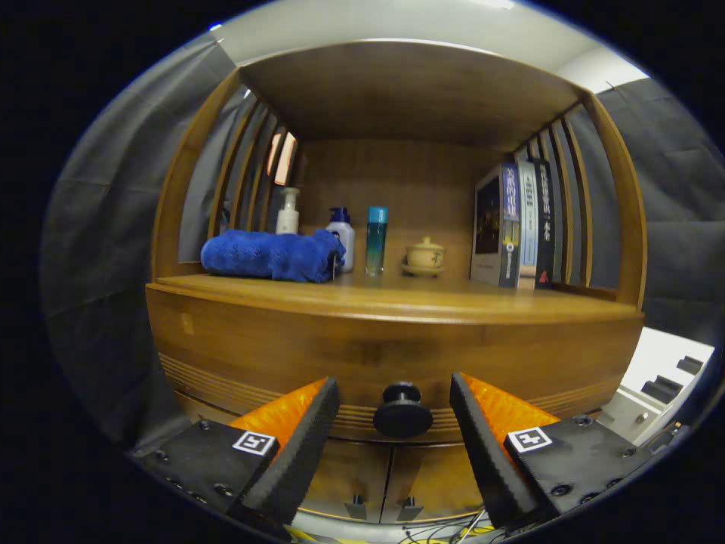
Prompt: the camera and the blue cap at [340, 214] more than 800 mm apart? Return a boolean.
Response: False

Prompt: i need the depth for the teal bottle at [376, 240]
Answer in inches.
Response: Approx. 19.6 in

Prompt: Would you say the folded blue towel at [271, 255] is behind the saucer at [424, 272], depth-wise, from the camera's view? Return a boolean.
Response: False

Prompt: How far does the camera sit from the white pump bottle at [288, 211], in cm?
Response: Approx. 50.7 cm

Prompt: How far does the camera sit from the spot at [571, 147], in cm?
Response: Approx. 26.6 cm

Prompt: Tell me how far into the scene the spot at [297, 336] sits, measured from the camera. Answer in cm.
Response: Approx. 18.9 cm

